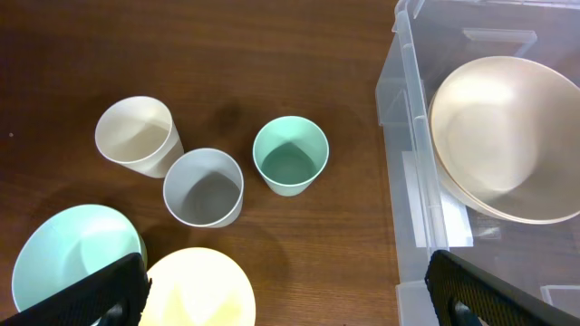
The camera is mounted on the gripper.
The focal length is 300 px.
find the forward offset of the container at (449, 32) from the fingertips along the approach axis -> 0.314 m from the fingertips.
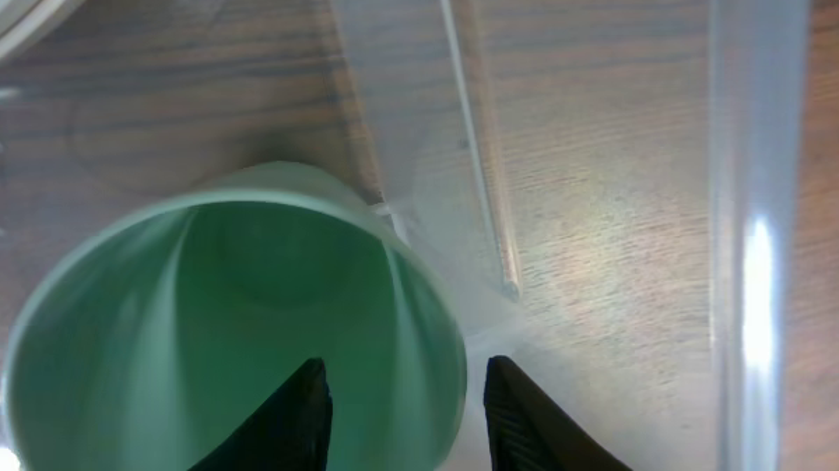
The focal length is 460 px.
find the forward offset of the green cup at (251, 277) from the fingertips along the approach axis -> 0.066 m from the fingertips.
